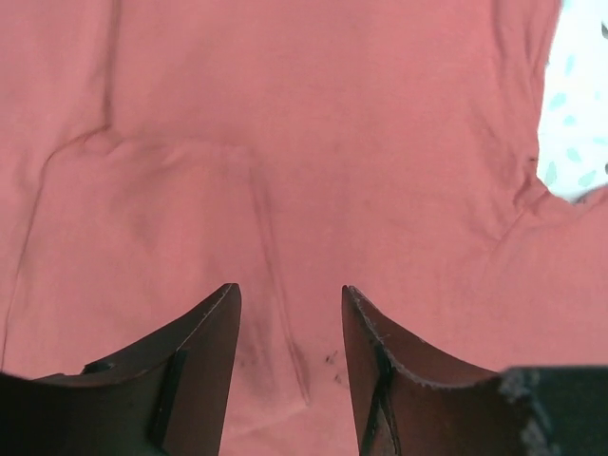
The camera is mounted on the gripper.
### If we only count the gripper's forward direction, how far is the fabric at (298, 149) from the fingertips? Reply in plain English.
Only counting the approach direction, the fabric at (298, 149) is forward of the fingertip plane by 4.0 inches.

